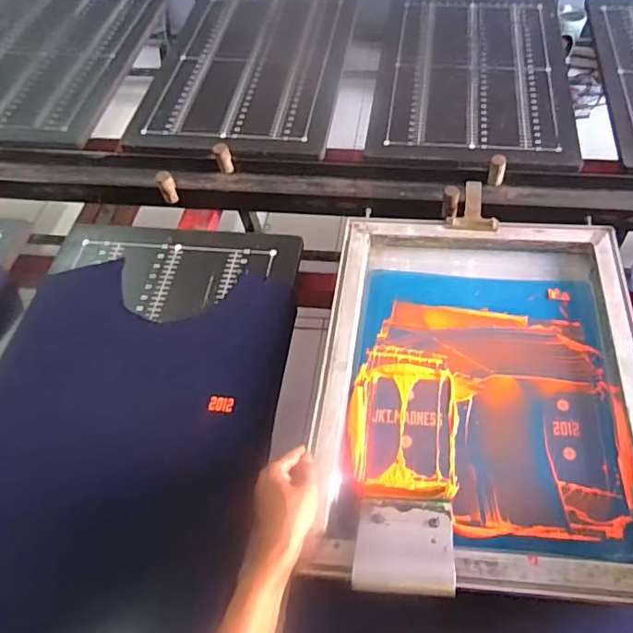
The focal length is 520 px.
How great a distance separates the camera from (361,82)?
1.048m

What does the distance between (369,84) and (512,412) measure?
2.415ft

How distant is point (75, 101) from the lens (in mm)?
1112

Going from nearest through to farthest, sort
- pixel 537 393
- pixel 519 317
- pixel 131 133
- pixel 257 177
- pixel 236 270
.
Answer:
pixel 537 393
pixel 519 317
pixel 236 270
pixel 257 177
pixel 131 133

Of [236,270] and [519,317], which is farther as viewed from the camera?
[236,270]

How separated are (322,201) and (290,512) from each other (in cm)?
53.4

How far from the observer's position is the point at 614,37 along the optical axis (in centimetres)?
102.3

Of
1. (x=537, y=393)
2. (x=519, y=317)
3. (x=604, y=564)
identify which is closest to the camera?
(x=604, y=564)

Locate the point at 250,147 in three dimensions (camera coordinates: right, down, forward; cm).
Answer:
(-11.8, -31.6, 97.6)

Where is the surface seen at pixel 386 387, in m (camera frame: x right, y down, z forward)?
(0.094, 0.092, 0.681)

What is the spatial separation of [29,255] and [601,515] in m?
0.933

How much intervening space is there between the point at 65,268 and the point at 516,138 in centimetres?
79.9

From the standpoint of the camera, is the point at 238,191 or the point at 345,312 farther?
the point at 238,191

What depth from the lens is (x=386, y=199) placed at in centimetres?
85.2

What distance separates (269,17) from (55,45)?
0.489 meters

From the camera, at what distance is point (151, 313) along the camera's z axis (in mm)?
812

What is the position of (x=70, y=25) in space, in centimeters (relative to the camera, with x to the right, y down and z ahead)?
(-56.4, -68.0, 126.6)

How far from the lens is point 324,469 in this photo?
0.615 metres

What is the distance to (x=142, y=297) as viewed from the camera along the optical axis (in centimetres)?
82.6

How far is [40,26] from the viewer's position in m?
1.285

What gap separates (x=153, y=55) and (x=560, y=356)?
1105mm

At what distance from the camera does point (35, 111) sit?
111.7 centimetres

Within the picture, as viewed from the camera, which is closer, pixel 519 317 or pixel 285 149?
pixel 519 317
